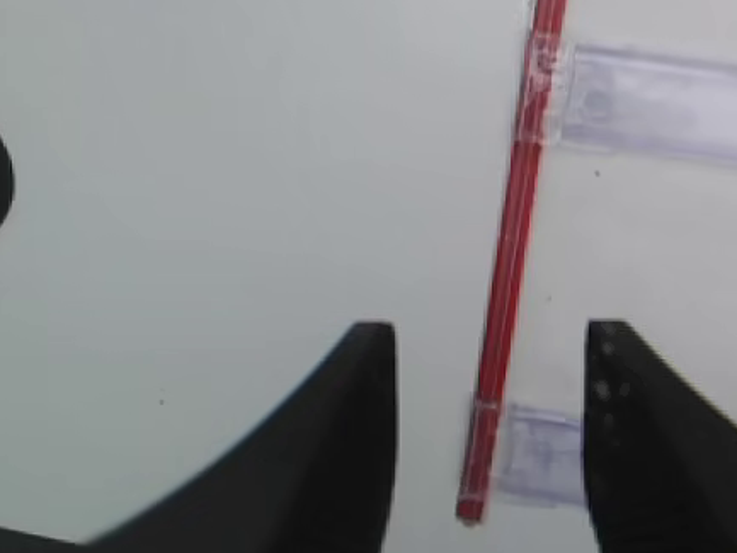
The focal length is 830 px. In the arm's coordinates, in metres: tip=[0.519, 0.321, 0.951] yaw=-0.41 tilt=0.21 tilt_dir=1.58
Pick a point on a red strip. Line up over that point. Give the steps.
Red strip: at (519, 245)
Where the gripper would land: (527, 173)
Offset right in the image ≈ -0.003 m
Offset up in the image ≈ -0.026 m
Image right, in the arm's axes = (cos(yaw), sin(yaw)) = (cos(-0.41), sin(-0.41)) = (0.917, -0.399)
Image up, in the arm's axes = (-sin(yaw), cos(yaw)) = (0.399, 0.917)
Move = offset right × image right + offset up × image up = -0.003 × (0.917, -0.399) + (-0.026) × (0.399, 0.917) = (-0.013, -0.023) m
Goal = tip + move = (0.519, 0.321) + (-0.013, -0.023) = (0.506, 0.298) m
Distance to move = √((-0.013)² + (-0.023)²) = 0.026 m
Lined up before moving (within 0.02 m)? 0.026 ≥ 0.02, so no
